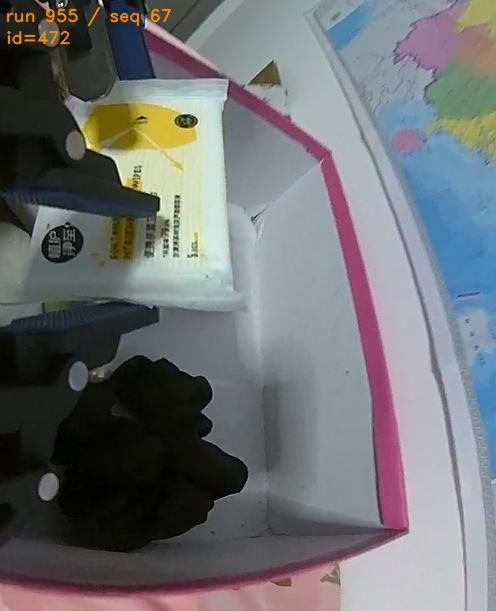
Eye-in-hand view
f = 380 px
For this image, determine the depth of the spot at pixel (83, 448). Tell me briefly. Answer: It's roughly 15 centimeters from the lens.
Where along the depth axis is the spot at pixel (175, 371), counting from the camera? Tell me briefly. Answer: Approximately 19 centimeters.
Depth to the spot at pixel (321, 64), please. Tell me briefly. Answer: 42 centimeters or so.
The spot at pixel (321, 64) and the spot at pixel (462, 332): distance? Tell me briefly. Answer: It's about 40 centimeters.
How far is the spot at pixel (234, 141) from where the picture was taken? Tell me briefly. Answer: Somewhere near 29 centimeters.
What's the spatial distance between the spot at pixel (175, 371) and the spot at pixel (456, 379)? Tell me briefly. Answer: Just about 16 centimeters.
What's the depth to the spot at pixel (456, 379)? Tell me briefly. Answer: 19 centimeters, roughly.
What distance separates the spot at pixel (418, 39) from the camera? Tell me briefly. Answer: Depth: 29 centimeters.
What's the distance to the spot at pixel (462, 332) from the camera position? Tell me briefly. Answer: Looks like 20 centimeters.
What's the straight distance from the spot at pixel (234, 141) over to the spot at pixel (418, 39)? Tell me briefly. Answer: Roughly 24 centimeters.
